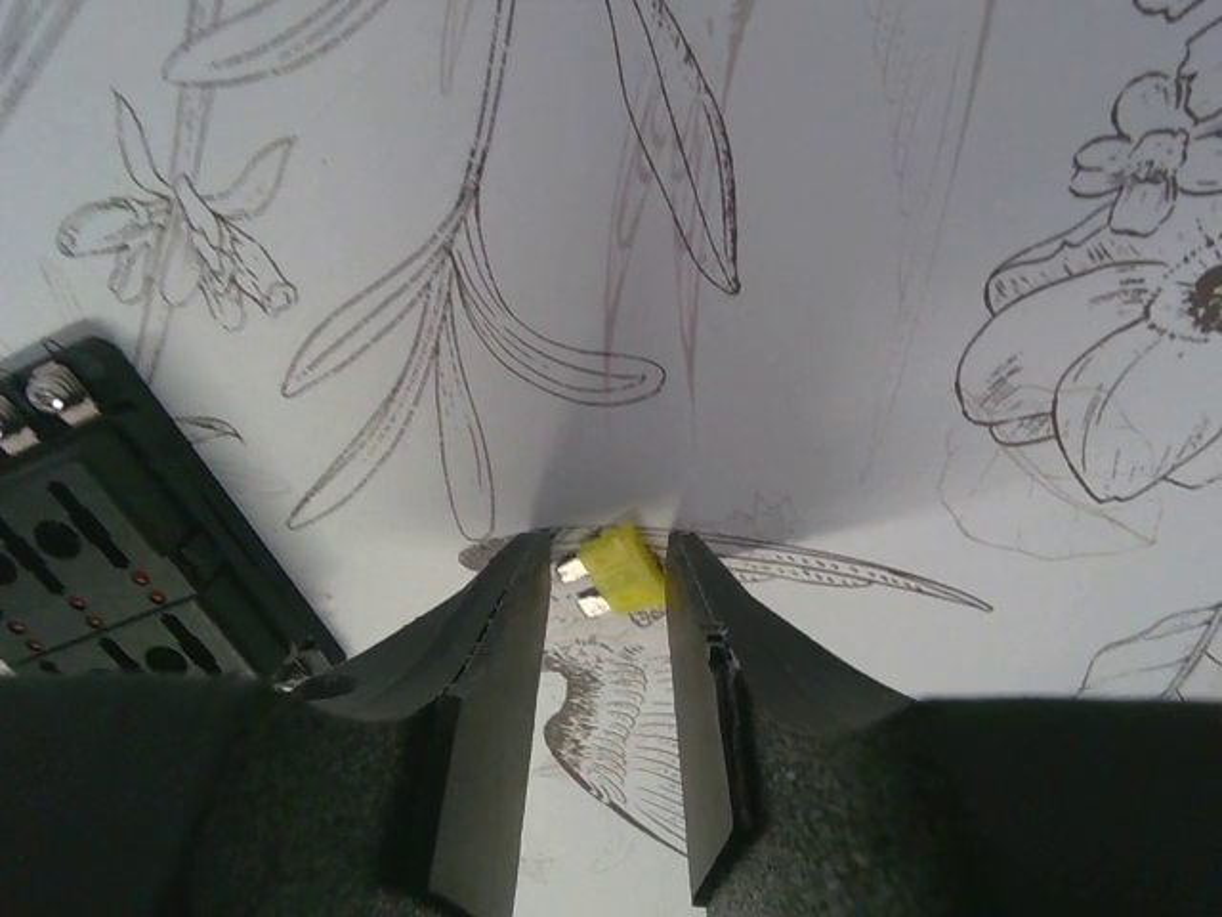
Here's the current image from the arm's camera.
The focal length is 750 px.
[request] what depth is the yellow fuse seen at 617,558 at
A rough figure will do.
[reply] 15 centimeters
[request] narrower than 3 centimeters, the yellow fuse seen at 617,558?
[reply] yes
